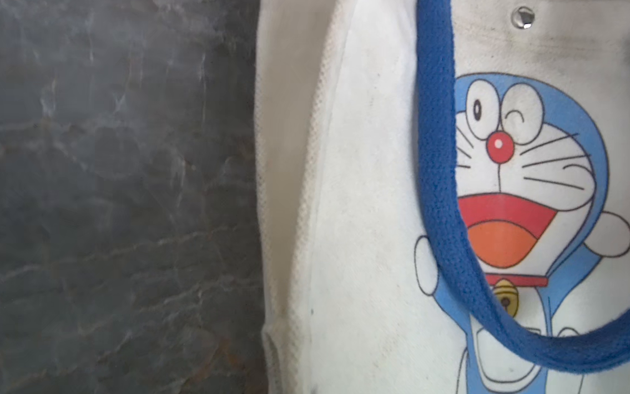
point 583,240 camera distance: 197 mm
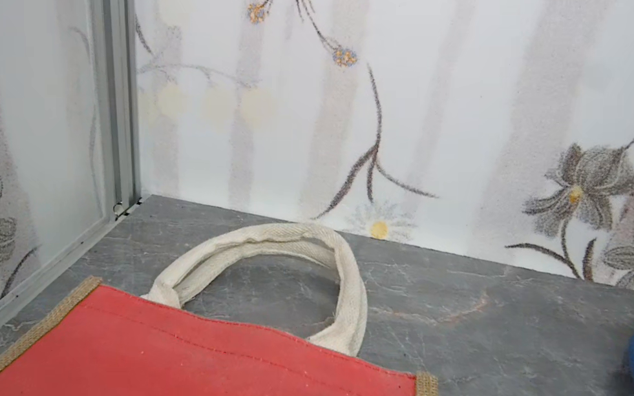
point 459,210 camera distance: 478 mm
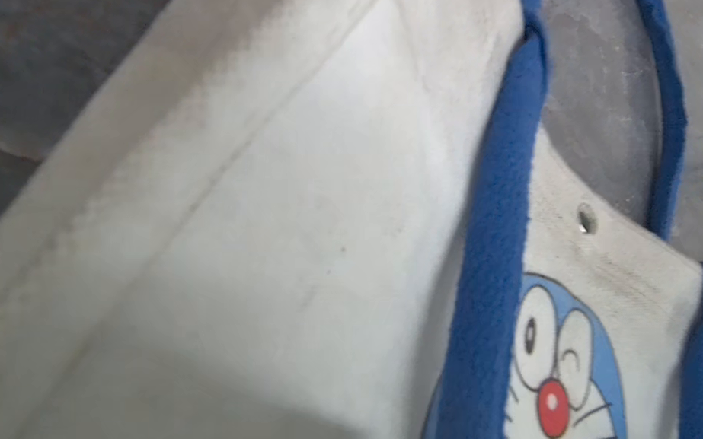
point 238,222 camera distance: 90 mm
